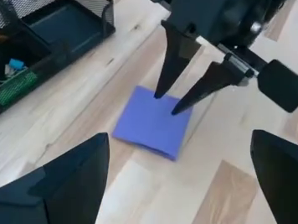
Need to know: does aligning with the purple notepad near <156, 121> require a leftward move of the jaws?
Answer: Yes.
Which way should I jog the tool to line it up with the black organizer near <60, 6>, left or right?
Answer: left
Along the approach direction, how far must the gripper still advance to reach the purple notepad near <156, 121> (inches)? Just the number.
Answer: 7.5
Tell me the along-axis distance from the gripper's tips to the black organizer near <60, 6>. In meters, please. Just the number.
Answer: 0.325
